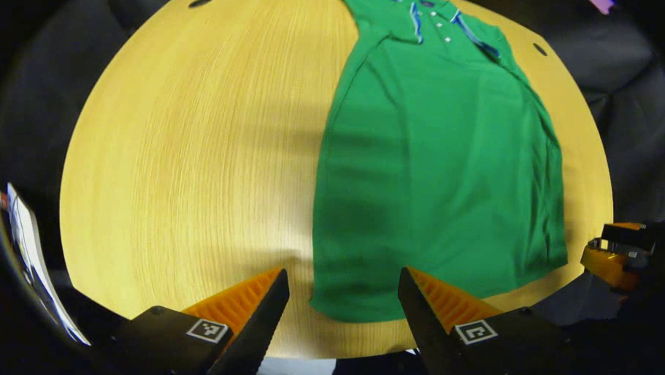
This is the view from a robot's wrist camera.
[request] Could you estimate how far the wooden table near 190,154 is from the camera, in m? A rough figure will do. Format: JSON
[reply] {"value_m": 0.21}
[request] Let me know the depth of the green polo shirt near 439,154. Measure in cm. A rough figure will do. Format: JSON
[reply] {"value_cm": 22}
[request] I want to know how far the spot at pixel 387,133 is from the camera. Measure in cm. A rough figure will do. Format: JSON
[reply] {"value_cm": 23}
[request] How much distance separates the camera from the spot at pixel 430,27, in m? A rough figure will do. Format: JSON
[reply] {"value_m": 0.28}
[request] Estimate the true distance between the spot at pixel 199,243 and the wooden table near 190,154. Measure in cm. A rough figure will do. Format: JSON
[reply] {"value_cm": 10}
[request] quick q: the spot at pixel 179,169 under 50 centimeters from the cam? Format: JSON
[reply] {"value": true}
